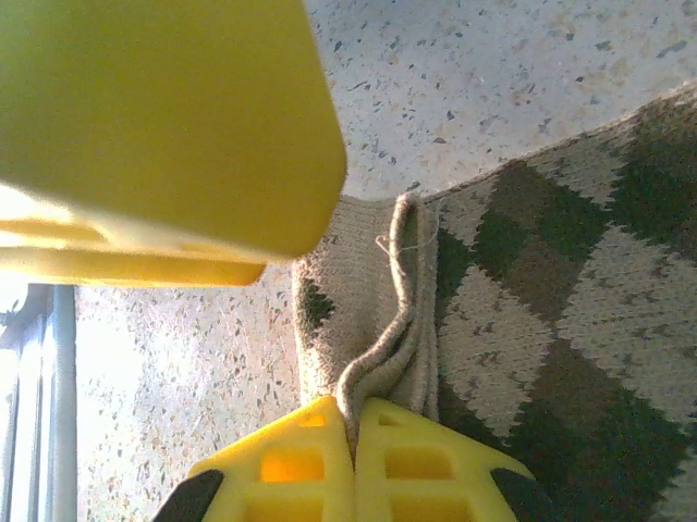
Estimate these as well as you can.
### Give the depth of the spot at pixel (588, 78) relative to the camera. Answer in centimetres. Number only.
9.6

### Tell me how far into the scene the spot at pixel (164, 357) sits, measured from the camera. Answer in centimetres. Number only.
16.6

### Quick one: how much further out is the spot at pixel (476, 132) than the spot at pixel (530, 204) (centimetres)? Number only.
2.1

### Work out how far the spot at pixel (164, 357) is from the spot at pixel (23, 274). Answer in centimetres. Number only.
9.6

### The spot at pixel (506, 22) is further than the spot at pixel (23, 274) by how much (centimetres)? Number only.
3.6

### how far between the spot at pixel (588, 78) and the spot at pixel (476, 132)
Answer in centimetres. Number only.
2.7

